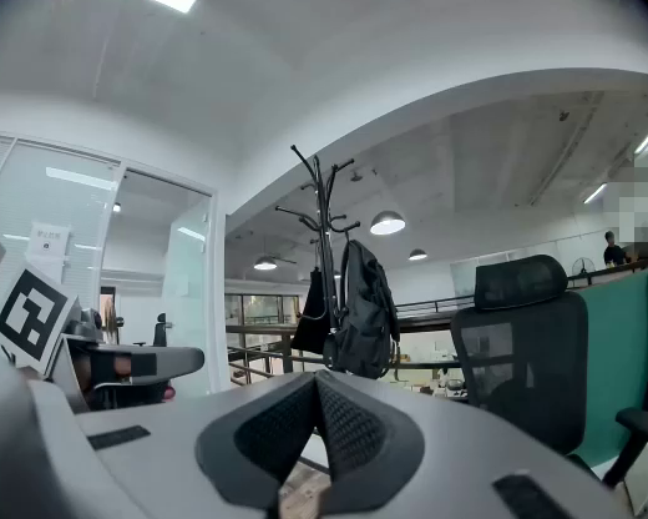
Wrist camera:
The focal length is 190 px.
> Range to point (384, 116)?
about 0.99 m
> Range to the backpack at (364, 312)?
about 0.47 m
> Range to point (433, 232)?
about 5.22 m
> Range to point (411, 202)?
about 4.20 m
